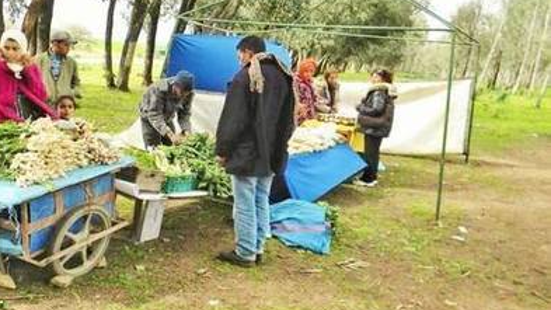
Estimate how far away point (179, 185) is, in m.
5.963
